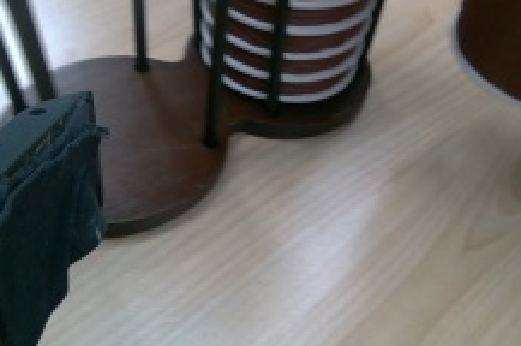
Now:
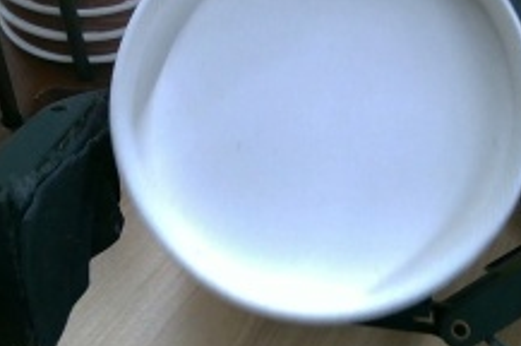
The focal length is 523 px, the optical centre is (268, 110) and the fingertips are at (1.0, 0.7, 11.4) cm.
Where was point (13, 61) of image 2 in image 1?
[219, 90]
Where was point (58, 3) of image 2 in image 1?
[271, 46]
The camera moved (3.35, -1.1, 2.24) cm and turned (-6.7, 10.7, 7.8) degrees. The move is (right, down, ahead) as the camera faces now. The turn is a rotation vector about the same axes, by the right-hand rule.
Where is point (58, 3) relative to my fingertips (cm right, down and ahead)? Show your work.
Match in image 1: (271, 46)
Lens distortion: small
Corrected for the turn = (271, 46) rotated by (6.7, -10.7, -7.8) degrees = (158, -12)
Shift in x = 158 − 58 = 100 px
Pixels from centre = 158 − 268 = -110 px
Depth = (focal length × move right − pixels from centre × move ahead) ÷ shift = (523 × 3.35 − (-110) × 2.24) ÷ 100 = (1752.05 − (-246.4)) ÷ 100 = 1998.45 ÷ 100 = 20.0 cm
Right of the camera = (x − centre x) × depth ÷ focal length = (58 − 268) × 20.0 ÷ 523 = -8.0 cm
Down from the camera = (y − centre y) × depth ÷ focal length = (3 − 110) × 20.0 ÷ 523 = -4.1 cm
From the fingertips = (right, down, depth) − fingertips = (-8.0, -4.1, 20.0) − (1.0, 0.7, 11.4) = (-9.0, -4.8, 8.6) cm
Between the fingers? no
